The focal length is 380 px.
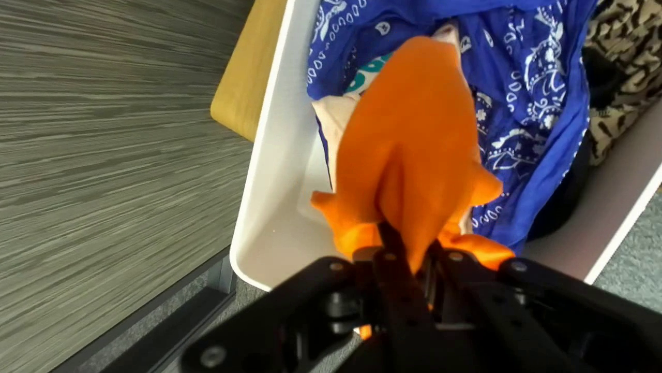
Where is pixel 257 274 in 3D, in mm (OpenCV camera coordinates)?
(-79, 91, 404)

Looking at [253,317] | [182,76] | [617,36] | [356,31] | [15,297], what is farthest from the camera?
[182,76]

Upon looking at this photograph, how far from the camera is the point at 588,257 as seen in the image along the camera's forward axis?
0.295 meters

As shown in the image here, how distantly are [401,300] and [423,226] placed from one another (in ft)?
0.163

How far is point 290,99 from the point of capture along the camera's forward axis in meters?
0.356

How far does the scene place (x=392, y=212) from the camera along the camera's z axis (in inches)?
6.06

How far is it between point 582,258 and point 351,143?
0.817 ft

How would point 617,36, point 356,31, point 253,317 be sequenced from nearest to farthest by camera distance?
1. point 253,317
2. point 617,36
3. point 356,31

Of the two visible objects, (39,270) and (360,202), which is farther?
(39,270)

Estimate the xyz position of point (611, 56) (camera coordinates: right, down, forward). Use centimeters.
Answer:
(21.0, -10.0, 28.7)

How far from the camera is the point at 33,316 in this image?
0.497 metres

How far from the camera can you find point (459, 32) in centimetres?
30.4

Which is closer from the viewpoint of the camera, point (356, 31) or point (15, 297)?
point (356, 31)

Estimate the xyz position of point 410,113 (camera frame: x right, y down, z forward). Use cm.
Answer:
(3.2, -3.0, 15.2)

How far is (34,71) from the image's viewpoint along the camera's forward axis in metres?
0.372

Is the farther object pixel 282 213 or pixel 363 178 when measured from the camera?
pixel 282 213

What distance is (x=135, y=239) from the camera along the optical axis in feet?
2.078

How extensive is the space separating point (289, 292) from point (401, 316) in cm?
3.3

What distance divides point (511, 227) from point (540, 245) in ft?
0.238

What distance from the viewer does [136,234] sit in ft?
2.069

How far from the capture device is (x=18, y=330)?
0.482 m

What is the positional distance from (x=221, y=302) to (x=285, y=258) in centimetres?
114.8

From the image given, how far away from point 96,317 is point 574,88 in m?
0.719
